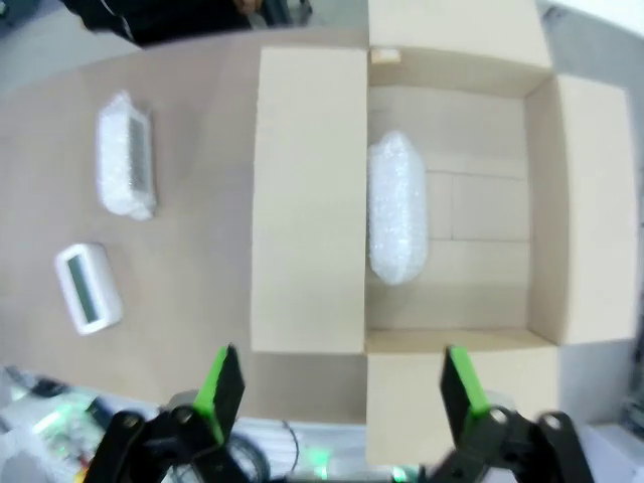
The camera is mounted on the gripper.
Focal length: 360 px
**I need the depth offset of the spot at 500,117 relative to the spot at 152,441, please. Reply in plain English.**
The depth offset of the spot at 500,117 relative to the spot at 152,441 is 0.382 metres.

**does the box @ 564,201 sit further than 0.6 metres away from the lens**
no

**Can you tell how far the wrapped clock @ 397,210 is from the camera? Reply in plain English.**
Seen from the camera, the wrapped clock @ 397,210 lies at a depth of 0.399 metres.

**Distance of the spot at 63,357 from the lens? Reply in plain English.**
The spot at 63,357 lies at roughly 0.538 metres from the camera.

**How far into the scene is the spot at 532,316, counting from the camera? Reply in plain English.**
Measured from the camera, the spot at 532,316 is 0.455 metres away.

